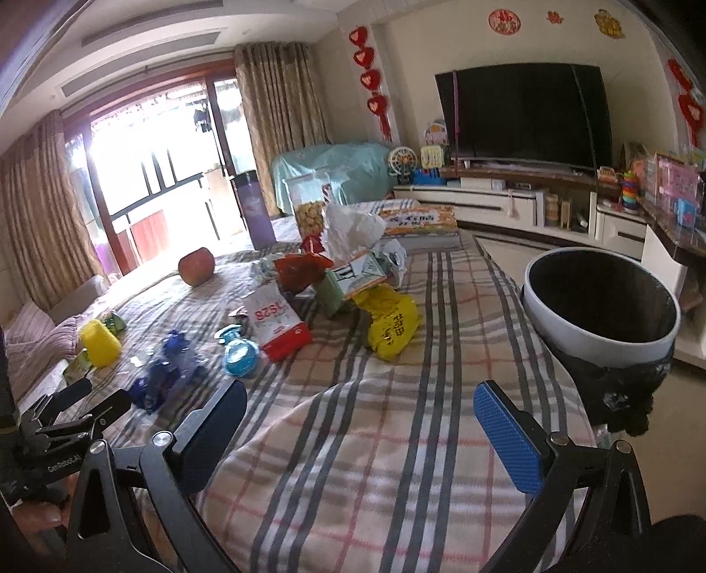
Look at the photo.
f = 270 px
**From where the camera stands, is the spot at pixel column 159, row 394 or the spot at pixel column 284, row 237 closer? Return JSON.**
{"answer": "spot at pixel column 159, row 394"}

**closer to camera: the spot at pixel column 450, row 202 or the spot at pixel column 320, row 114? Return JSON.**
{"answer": "spot at pixel column 450, row 202"}

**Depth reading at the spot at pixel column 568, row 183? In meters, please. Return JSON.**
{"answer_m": 1.091}

